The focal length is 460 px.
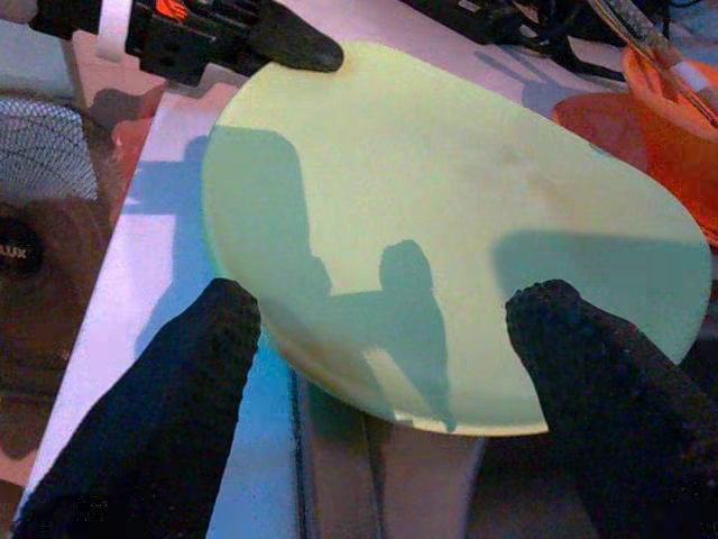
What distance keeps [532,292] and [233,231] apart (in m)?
0.099

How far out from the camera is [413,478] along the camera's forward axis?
13.1 cm

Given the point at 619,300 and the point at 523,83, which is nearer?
the point at 619,300

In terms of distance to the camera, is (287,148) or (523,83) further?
(523,83)

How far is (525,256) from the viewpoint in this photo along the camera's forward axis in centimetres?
18.9

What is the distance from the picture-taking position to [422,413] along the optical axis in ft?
0.410

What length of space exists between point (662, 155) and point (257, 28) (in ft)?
0.753

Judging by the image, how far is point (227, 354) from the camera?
81mm

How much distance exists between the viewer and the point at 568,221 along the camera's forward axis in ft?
0.692

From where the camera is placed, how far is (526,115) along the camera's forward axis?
24.9 cm

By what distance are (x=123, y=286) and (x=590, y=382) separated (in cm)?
14.8

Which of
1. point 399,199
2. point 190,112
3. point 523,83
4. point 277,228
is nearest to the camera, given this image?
point 277,228

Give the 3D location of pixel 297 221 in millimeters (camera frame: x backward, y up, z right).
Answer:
(-167, 15, -23)

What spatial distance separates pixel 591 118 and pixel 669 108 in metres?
0.069

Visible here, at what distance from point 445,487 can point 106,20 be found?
0.710 feet

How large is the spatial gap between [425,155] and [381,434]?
0.139 metres

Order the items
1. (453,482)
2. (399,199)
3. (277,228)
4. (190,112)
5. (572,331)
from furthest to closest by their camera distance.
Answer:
1. (190,112)
2. (399,199)
3. (277,228)
4. (453,482)
5. (572,331)

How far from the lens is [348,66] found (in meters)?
0.239

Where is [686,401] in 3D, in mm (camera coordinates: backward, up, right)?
(-62, -19, 45)

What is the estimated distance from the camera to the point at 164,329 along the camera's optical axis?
0.255 ft

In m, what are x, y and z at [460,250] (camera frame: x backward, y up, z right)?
(-0.182, 0.005, 0.041)

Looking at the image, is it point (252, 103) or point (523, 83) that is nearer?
point (252, 103)

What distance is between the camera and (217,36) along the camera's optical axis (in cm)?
19.4
